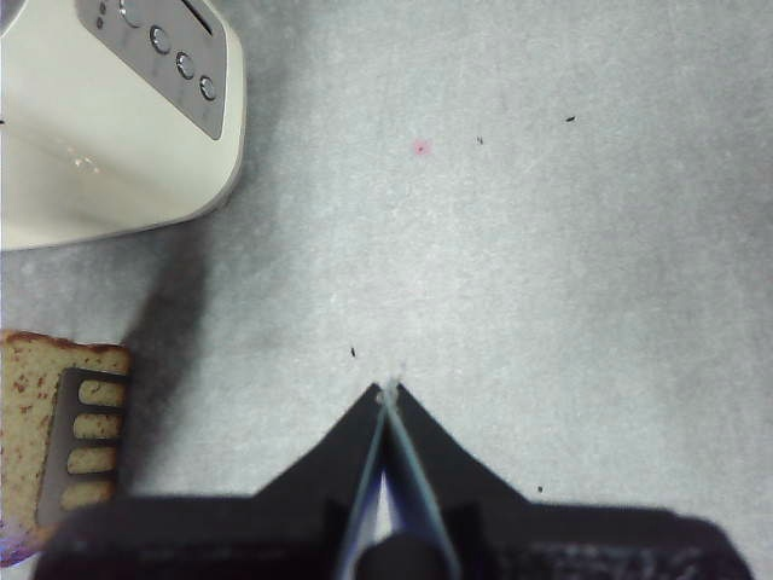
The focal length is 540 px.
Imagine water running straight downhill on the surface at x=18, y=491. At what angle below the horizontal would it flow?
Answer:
82°
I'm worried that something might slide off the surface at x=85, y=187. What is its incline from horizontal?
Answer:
89°
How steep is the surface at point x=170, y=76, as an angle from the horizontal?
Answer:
89°
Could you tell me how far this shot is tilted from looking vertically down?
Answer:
22°
